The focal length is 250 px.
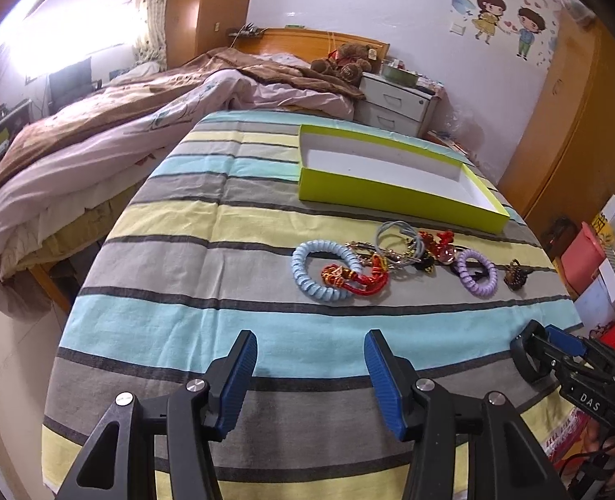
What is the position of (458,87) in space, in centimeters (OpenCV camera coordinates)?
(97.2, -109.2, 119.7)

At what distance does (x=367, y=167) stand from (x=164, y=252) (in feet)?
0.881

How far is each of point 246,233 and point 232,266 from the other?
1.36 inches

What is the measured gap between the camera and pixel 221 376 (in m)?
0.080

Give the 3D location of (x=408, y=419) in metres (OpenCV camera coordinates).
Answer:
(0.031, 0.052, 0.061)

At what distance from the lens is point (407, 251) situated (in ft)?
0.687

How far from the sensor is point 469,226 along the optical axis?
0.880 ft

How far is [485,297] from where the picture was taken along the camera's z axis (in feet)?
0.640

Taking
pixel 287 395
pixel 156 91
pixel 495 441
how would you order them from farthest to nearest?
pixel 156 91, pixel 287 395, pixel 495 441

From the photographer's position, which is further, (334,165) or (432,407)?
(334,165)

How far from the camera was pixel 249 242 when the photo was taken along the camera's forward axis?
0.193 m

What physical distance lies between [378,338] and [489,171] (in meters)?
1.870

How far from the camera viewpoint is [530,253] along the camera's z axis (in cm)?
27.2

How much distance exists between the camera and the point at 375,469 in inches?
3.62

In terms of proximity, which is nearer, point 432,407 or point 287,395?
point 432,407

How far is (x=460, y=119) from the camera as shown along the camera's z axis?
1.293 metres

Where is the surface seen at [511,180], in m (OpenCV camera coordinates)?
(1.171, -0.430, 1.080)

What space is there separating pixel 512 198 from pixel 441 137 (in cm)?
62.5

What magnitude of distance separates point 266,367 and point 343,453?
64 millimetres

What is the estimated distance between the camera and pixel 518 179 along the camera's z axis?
3.152 feet

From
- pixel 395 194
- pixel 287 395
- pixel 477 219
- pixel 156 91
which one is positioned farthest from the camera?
pixel 156 91

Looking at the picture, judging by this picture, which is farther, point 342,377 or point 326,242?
point 326,242

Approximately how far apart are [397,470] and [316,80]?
1.428 meters
